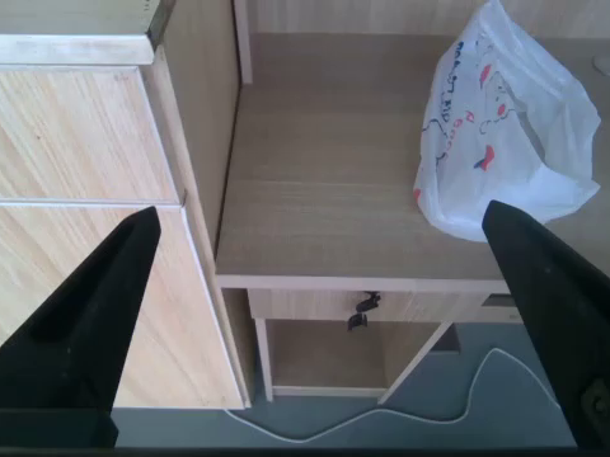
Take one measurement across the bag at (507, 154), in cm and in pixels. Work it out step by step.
Real size ≈ 22.1 cm
Endpoints: (434, 82), (566, 213)
Size in pixels = √((566 - 434)² + (213 - 82)²) = 186 px
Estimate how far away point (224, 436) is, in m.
1.02
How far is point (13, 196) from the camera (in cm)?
35.2
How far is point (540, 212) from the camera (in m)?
0.42
